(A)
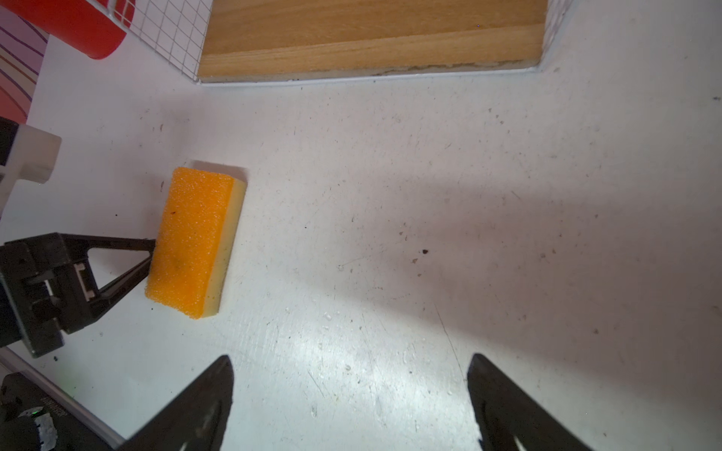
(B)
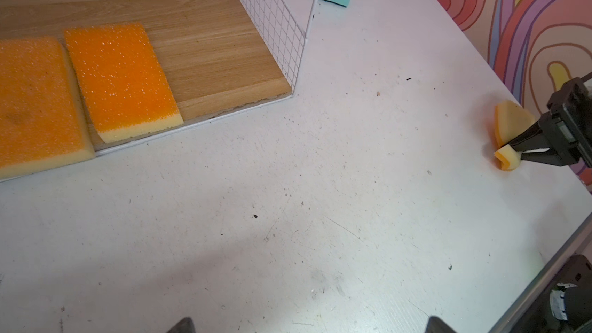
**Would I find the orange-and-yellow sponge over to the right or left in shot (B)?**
Left

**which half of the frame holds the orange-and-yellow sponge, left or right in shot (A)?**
Left

